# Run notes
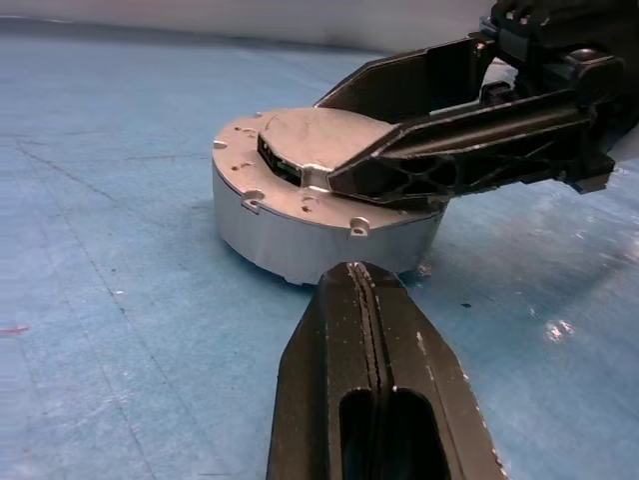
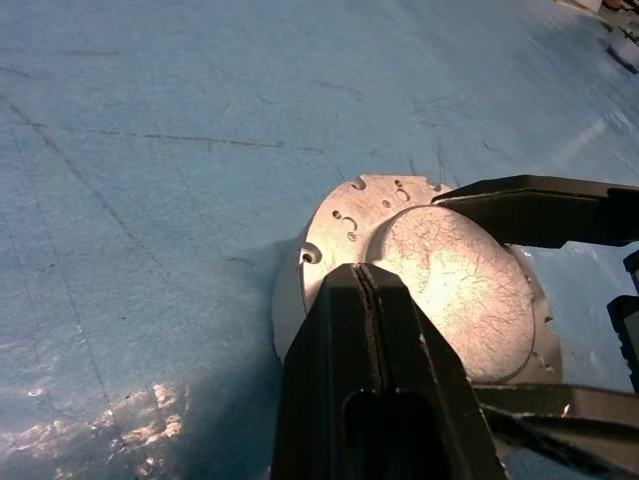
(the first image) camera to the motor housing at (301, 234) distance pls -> It's roughly 12.2 cm from the lens.
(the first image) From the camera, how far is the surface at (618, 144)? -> 13.2 cm from the camera.
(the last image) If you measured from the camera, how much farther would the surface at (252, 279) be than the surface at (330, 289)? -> The surface at (252, 279) is 5.0 cm farther back.
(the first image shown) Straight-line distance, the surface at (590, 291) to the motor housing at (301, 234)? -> Best guess: 13.8 cm.
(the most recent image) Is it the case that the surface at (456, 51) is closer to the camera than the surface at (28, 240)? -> No
